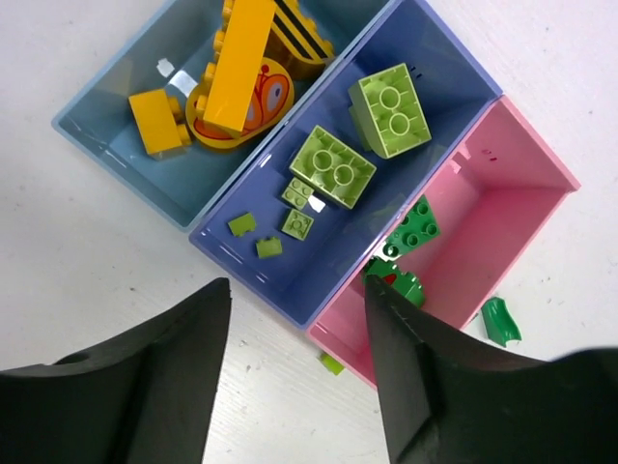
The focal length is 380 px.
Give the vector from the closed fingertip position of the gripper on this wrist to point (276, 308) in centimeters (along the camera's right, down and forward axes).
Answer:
(-1.2, 1.7, 4.0)

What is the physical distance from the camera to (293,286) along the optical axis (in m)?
0.248

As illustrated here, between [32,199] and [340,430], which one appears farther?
[340,430]

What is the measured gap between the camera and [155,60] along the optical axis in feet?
0.643

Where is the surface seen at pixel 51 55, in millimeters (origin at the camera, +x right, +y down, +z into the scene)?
(-152, -105, 222)

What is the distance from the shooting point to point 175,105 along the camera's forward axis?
0.685ft

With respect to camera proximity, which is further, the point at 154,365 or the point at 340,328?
the point at 340,328

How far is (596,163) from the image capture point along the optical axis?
1.024 feet

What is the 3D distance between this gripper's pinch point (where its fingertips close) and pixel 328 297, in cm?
5.1

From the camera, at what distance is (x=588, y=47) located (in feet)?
0.985

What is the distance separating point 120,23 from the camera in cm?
22.8

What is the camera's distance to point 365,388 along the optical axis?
0.937ft

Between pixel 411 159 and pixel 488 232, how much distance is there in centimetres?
7.5

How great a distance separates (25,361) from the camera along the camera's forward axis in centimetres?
23.4

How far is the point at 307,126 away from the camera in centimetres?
25.4

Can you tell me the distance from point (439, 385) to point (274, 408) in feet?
0.769

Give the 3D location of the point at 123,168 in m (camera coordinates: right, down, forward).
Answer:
(-0.095, -0.033, 0.192)

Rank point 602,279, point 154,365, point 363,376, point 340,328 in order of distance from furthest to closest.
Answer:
1. point 602,279
2. point 340,328
3. point 363,376
4. point 154,365

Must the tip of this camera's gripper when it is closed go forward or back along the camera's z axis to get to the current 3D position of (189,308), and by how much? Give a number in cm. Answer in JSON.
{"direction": "back", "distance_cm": 4.3}

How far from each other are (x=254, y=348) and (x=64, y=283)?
0.418ft

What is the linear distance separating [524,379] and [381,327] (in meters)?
0.072

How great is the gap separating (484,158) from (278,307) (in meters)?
0.173

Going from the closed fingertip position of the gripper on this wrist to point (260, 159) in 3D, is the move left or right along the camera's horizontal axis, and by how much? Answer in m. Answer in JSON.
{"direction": "left", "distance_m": 0.019}

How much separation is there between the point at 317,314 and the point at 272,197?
0.092m

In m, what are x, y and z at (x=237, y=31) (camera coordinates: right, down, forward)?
(-0.035, -0.096, 0.179)

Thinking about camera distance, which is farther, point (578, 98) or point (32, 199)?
point (578, 98)

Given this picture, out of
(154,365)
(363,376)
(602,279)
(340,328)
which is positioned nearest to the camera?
(154,365)
